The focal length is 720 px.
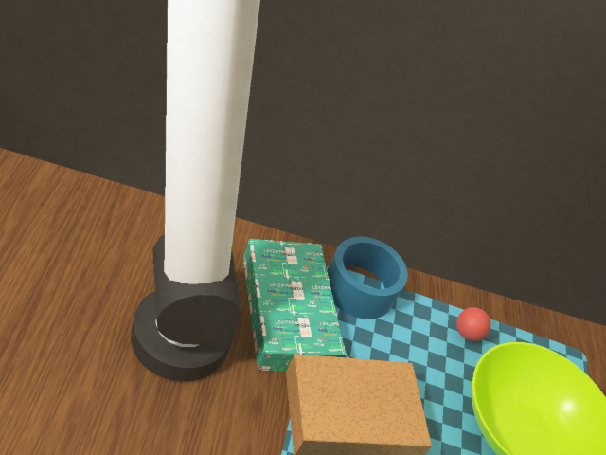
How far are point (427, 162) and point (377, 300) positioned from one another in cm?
146.8

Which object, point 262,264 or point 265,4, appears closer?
point 262,264

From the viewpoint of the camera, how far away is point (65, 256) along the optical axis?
0.841 meters

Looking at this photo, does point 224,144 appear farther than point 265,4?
No

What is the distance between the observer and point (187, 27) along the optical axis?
19.24 inches

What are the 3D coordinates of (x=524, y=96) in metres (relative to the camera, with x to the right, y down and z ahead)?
(0.847, -0.502, 2.758)

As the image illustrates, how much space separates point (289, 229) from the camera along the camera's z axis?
6.234ft

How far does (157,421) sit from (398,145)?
66.86 inches

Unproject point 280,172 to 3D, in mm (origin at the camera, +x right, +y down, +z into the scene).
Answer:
(-64, -158, 2052)

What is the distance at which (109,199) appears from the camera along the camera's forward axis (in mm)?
922

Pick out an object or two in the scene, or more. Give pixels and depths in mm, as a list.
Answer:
- box [355, 407]: 763 mm
- ball [473, 324]: 899 mm
- bowl [541, 405]: 878 mm

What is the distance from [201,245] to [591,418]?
522 mm

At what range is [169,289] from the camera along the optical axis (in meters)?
0.690

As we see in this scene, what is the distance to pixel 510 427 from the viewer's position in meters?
0.846

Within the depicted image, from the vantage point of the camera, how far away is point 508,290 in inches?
77.84

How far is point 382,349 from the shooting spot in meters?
0.878

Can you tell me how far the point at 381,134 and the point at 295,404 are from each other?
1653 mm

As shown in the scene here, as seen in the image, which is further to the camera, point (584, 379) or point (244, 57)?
point (584, 379)
